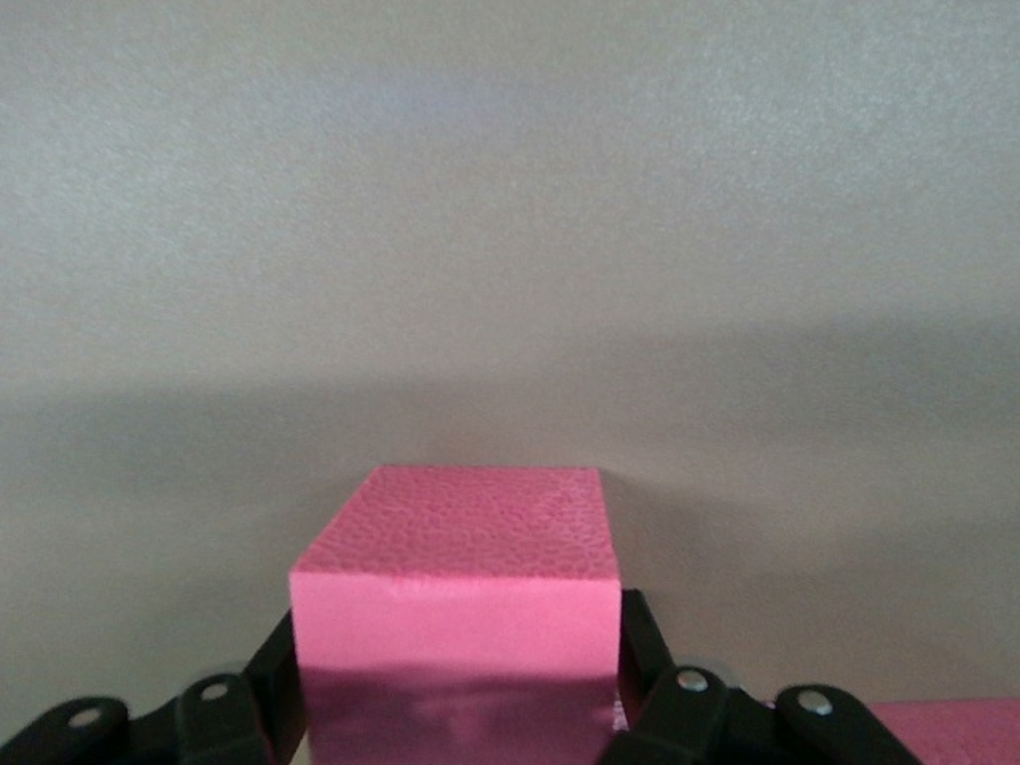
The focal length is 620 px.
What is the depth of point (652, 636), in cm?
12.8
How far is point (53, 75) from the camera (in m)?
0.16
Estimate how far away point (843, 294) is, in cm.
15.5
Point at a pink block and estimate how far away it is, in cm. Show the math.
Position in the image: (455, 598)
Opposite edges: (294, 615), (619, 615)
Size in pixels = 619 - 294 = 325 px
Actual size: about 6.0 cm
Depth = focal length * actual size / size in pixels = 620 * 6.0 / 325 = 11.4 cm
